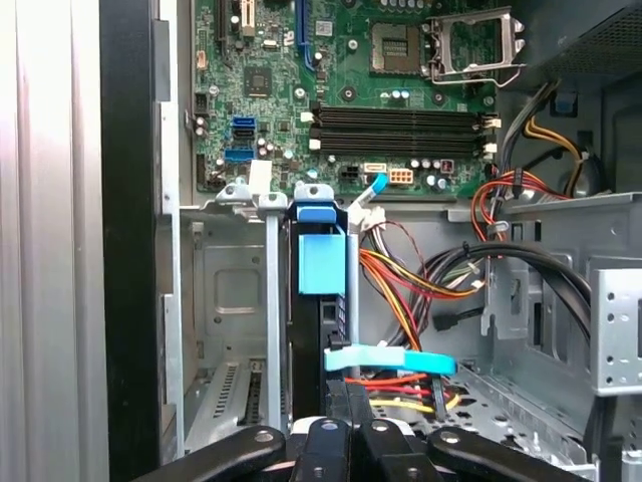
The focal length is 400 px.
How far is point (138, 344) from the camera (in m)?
0.151
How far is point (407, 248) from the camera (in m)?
0.340
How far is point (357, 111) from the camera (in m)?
0.313
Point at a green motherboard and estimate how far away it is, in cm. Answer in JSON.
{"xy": [277, 62], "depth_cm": 31.0}
